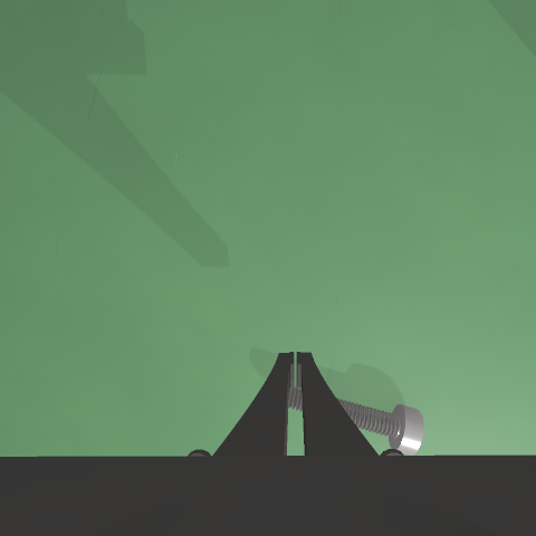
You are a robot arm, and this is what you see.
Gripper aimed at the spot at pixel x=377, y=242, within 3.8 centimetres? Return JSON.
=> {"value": false}
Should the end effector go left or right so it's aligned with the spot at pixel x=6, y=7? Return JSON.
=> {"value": "left"}
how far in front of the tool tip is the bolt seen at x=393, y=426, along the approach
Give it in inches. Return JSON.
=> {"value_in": 0.8}
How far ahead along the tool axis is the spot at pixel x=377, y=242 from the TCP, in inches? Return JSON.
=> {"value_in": 1.6}
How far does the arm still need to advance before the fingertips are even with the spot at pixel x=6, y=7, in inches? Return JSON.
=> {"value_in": 2.0}
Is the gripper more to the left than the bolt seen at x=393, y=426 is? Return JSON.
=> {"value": true}
